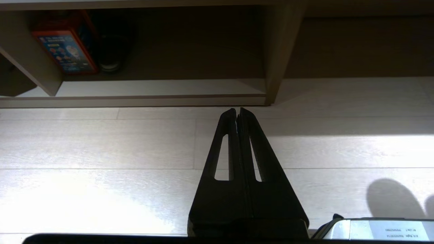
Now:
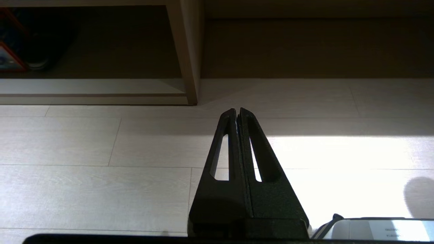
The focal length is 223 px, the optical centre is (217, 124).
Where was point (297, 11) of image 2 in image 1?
[355, 10]
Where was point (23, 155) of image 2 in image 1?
[103, 159]
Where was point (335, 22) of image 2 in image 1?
[393, 20]
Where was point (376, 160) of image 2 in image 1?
out of view
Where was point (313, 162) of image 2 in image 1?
[399, 161]
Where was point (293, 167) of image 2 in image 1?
[381, 166]
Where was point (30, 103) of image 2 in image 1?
[100, 106]
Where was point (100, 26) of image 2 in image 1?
[160, 26]
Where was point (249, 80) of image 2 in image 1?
[318, 79]
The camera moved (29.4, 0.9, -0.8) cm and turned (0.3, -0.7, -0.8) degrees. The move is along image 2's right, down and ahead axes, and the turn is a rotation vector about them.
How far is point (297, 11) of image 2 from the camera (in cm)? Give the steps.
Same point in image 1: (355, 10)
Lens distortion: small
Without the rotation = (355, 10) rotated by (-0.3, 0.7, 0.8) degrees = (360, 13)
Parallax in x = 360 - 297 = 63 px
Pixels from centre = 360 - 217 = 143 px
Depth = (focal length × move right - pixels from centre × move ahead) / parallax = (223 × 29.4 - 143 × (-0.8)) / 63 = (6556.2 - (-114.4)) / 63 = 6670.6 / 63 = 105.9 cm
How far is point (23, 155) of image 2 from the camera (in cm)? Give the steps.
Same point in image 1: (103, 159)
Lens distortion: small
Without the rotation = (103, 159) rotated by (-0.3, 0.7, 0.8) degrees = (106, 158)
Parallax in x = 106 - 23 = 83 px
Pixels from centre = 106 - 217 = -111 px
Depth = (focal length × move right - pixels from centre × move ahead) / parallax = (223 × 29.4 - (-111) × (-0.8)) / 83 = (6556.2 - 88.8) / 83 = 6467.4 / 83 = 77.9 cm
